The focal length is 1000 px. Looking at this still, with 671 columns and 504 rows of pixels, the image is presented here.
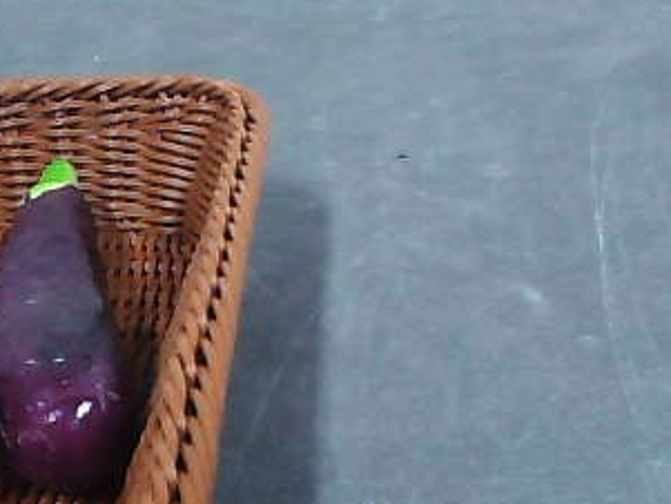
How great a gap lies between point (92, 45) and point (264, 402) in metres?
0.371

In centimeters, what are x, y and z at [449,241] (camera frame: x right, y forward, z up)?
(4.8, 42.1, 0.4)

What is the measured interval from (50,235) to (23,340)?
0.064m

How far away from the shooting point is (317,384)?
34.0 cm

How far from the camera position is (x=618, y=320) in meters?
0.368

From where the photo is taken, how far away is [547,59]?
59.7cm

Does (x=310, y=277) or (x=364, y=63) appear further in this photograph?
(x=364, y=63)

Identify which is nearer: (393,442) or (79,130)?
(393,442)

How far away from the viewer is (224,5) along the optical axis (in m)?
0.701

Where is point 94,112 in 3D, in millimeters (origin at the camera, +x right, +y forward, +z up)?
(-93, 400, 53)

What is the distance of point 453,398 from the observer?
332 millimetres

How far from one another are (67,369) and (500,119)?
0.319 meters

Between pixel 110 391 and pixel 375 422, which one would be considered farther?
pixel 375 422

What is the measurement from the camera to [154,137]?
0.403 metres

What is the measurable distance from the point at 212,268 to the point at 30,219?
95 millimetres

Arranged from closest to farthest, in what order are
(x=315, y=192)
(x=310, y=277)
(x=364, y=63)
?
(x=310, y=277) → (x=315, y=192) → (x=364, y=63)

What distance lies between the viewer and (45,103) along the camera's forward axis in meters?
0.399

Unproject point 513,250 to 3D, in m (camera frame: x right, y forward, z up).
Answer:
(0.073, 0.414, 0.000)

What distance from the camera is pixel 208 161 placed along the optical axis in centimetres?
39.0

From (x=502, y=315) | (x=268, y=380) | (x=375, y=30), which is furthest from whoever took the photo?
(x=375, y=30)

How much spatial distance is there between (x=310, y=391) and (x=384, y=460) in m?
0.043

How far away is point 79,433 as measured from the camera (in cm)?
25.3

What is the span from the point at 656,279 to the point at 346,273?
0.121 metres
